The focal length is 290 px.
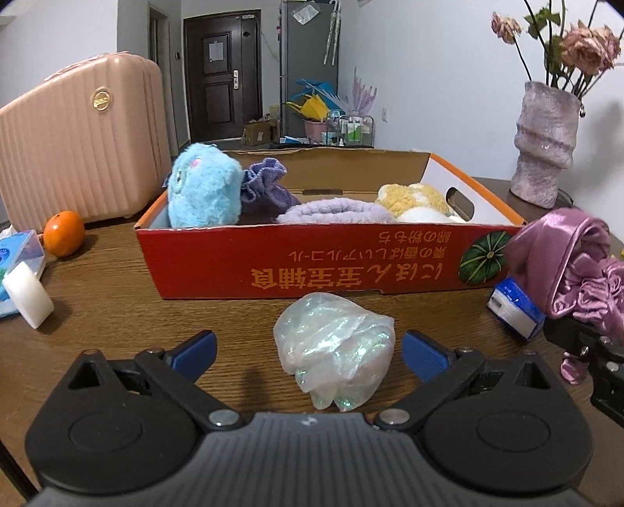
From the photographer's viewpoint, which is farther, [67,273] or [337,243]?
[67,273]

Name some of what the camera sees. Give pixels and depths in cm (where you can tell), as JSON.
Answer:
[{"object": "pink suitcase", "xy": [78, 144], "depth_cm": 26.7}, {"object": "crumpled iridescent plastic bag", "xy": [335, 349], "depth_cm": 13.0}, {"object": "blue tissue pack", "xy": [15, 250]}, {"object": "blue plush toy", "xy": [203, 190], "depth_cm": 19.7}, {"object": "red box", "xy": [312, 265], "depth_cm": 21.3}, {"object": "white block", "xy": [27, 300]}]

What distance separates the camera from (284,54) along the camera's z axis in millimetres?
2241

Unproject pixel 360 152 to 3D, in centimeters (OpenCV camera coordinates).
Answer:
(6.9, -15.1, 38.2)

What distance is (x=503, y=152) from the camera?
2.449 feet

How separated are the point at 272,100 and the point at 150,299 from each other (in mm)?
4554

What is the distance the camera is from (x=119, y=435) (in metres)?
0.044

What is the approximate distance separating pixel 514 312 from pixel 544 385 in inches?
6.12

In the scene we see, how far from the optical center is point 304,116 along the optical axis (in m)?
2.423

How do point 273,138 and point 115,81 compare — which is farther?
point 273,138

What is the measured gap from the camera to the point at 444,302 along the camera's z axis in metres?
0.231

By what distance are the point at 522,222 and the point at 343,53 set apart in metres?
2.705

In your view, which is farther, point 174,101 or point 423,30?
point 174,101

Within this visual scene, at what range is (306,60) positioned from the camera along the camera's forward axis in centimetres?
230.3

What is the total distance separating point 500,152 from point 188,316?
986 mm

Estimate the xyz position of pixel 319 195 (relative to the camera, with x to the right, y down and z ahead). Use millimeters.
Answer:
(13, -93, 407)

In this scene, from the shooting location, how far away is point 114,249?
29.6cm

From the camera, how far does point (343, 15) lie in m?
1.940
